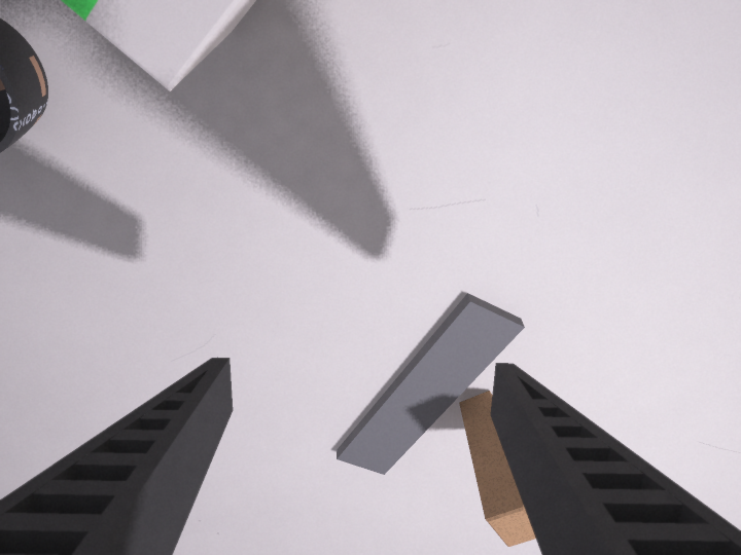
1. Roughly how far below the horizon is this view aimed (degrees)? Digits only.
55
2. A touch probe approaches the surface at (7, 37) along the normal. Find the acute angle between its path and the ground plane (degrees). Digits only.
5
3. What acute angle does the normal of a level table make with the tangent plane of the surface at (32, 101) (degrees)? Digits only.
3
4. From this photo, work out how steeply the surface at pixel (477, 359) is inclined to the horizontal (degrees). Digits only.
0
